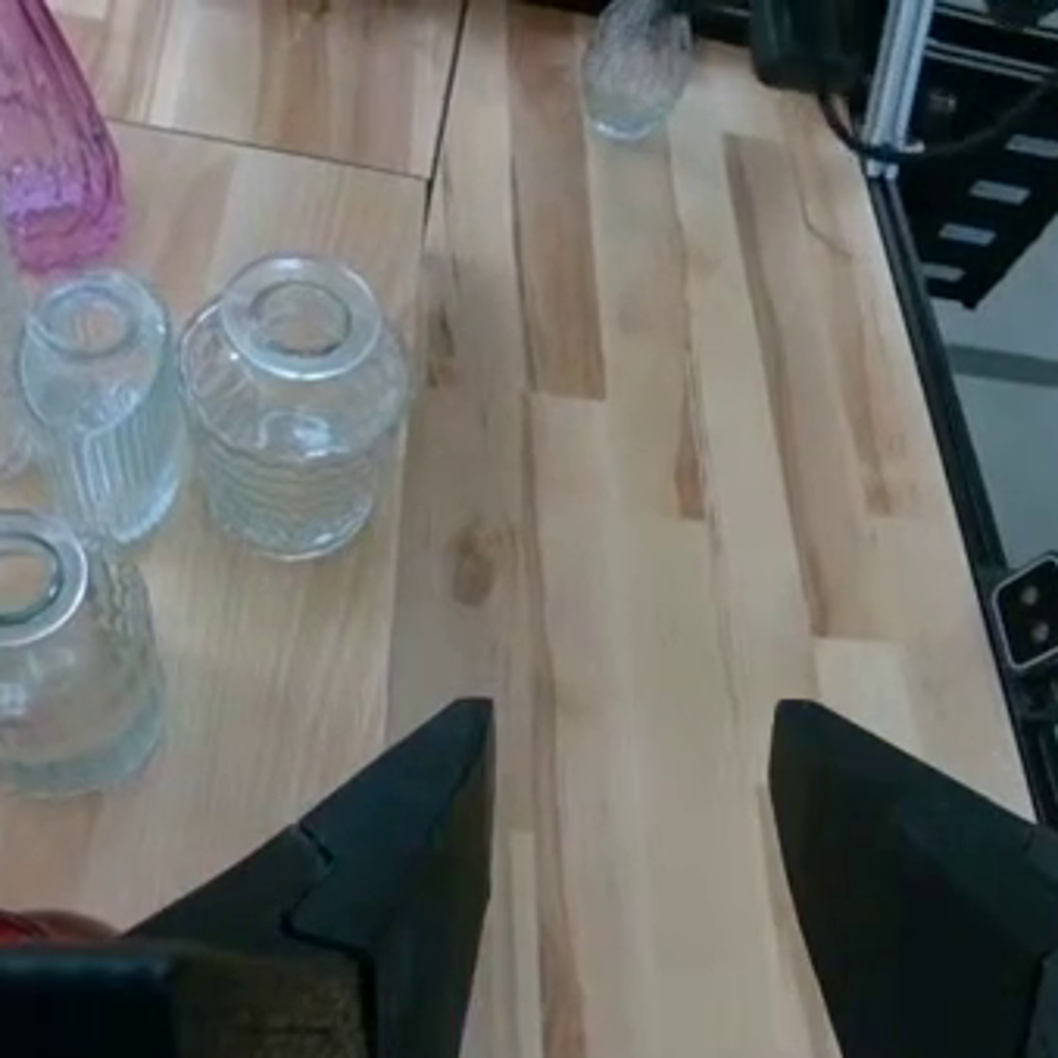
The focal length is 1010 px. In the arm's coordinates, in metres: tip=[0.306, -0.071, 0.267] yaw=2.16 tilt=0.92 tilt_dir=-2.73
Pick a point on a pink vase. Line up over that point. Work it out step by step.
Pink vase: pixel (4, 79)
Spot straight below the gripper: (404, 1043)
Offset right in the image ~ -0.175 m
Offset up in the image ~ 0.287 m
Image right, in the arm's axes = (cos(yaw), sin(yaw)) = (cos(2.16), sin(2.16)) = (-0.556, 0.831)
Image up, in the arm's axes = (-sin(yaw), cos(yaw)) = (-0.831, -0.556)
Move = offset right * image right + offset up * image up = -0.175 * (-0.556, 0.831) + 0.287 * (-0.831, -0.556) = (-0.141, -0.305) m
Goal = tip + move = (0.306, -0.071) + (-0.141, -0.305) = (0.165, -0.376) m
Distance to move = sqrt((-0.141)**2 + (-0.305)**2) = 0.336 m
Lined up already (within 0.02 m)? 0.336 >= 0.02, so no
